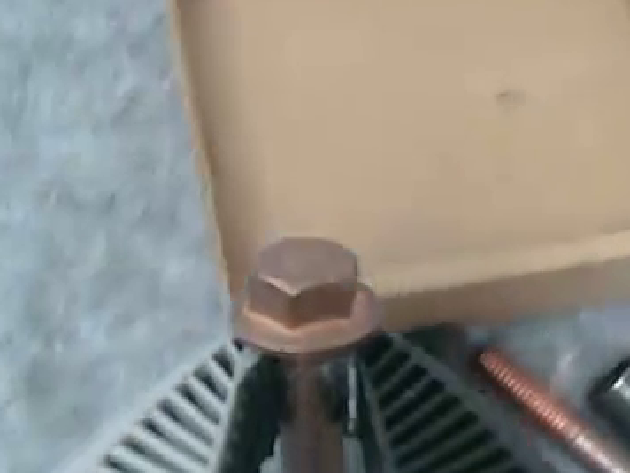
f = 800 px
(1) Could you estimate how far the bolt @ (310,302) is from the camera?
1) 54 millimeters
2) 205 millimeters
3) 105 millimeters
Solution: 3
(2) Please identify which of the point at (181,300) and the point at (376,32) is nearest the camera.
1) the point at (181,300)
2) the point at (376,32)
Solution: 1
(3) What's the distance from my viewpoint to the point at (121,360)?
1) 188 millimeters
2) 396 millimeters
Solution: 1
